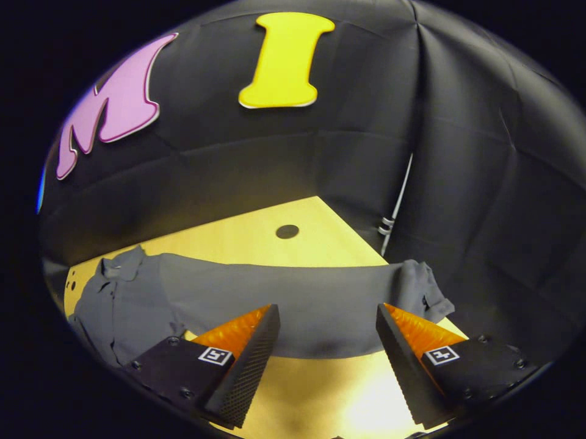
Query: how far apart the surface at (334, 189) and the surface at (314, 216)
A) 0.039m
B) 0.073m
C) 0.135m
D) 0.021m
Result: C) 0.135m
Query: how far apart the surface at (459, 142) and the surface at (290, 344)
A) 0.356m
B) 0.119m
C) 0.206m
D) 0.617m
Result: D) 0.617m
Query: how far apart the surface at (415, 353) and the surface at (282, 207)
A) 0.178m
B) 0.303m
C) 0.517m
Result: C) 0.517m
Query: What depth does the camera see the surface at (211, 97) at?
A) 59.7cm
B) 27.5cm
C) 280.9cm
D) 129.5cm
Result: B) 27.5cm
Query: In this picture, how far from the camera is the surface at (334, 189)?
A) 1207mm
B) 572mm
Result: B) 572mm
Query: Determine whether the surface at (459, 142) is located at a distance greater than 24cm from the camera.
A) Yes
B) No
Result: A) Yes
